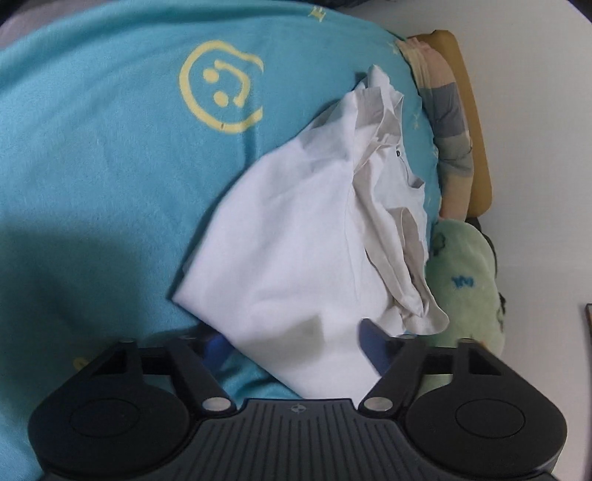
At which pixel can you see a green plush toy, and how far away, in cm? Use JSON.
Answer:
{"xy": [466, 281], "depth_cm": 53.4}

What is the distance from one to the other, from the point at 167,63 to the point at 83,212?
10.0 cm

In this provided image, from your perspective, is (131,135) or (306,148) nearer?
(131,135)

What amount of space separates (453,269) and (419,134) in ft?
1.150

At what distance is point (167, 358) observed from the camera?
0.083 meters

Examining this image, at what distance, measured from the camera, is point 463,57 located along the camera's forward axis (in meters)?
0.784

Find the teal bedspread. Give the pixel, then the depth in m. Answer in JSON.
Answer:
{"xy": [93, 167], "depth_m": 0.097}

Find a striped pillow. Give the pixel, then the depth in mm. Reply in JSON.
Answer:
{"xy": [448, 111], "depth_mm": 674}

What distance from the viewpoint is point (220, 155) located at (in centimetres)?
15.7

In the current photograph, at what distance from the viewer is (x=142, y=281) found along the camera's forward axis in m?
0.119

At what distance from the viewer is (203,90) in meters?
0.142

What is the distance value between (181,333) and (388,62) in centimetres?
62.3

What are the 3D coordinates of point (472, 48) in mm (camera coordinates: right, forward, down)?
(739, 734, -867)

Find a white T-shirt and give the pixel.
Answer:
(296,241)

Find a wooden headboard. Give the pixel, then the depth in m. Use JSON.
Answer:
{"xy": [477, 122], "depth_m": 0.910}

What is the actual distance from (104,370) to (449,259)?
0.653 meters

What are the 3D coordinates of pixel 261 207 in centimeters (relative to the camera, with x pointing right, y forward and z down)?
(-2.2, 15.9, -2.7)

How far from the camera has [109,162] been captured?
103mm

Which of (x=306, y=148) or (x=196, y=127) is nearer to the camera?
(x=196, y=127)

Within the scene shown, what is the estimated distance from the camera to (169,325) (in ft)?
0.425

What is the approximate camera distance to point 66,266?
0.290 feet

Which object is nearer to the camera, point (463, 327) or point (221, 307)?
point (221, 307)
